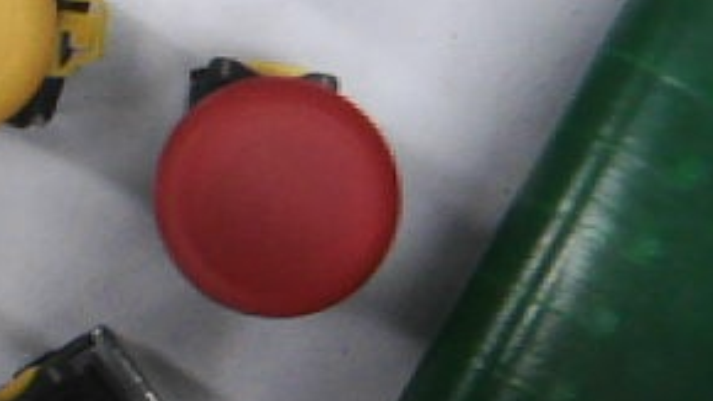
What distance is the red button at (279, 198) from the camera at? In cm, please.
18.8 centimetres.
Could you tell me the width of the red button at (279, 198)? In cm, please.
3.7 centimetres.
